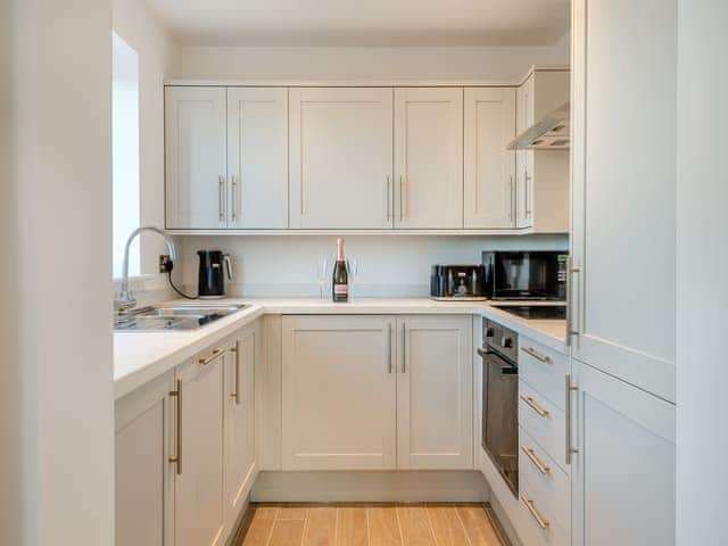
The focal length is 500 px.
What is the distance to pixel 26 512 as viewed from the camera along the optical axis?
47 cm

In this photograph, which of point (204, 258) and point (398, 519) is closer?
point (398, 519)

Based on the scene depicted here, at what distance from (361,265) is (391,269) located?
19cm

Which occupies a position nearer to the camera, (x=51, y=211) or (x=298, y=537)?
(x=51, y=211)

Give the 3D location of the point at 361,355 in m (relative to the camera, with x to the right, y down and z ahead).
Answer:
(-0.01, 0.41, 2.44)

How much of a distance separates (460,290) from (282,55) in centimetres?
175

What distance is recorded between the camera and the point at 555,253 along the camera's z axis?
2715mm

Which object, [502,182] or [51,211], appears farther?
[502,182]

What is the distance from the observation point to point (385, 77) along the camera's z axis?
297 centimetres

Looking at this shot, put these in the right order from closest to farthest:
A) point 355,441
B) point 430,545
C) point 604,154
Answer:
point 604,154 < point 430,545 < point 355,441

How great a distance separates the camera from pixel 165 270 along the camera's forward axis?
271 cm

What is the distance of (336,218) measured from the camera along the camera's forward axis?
8.96ft

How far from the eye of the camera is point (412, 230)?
275 centimetres

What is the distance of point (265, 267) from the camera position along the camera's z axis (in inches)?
119

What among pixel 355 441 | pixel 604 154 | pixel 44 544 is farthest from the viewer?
pixel 355 441

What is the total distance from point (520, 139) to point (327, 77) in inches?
56.4

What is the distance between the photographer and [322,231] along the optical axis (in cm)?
273

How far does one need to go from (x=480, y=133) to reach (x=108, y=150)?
2387mm

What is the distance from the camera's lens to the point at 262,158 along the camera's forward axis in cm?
271

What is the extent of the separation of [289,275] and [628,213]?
2.19m

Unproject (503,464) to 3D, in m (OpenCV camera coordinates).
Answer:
(0.58, 0.80, 2.07)

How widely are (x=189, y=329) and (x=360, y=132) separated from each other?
1546 millimetres

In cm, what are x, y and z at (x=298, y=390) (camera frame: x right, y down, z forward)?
(-32, 58, 243)
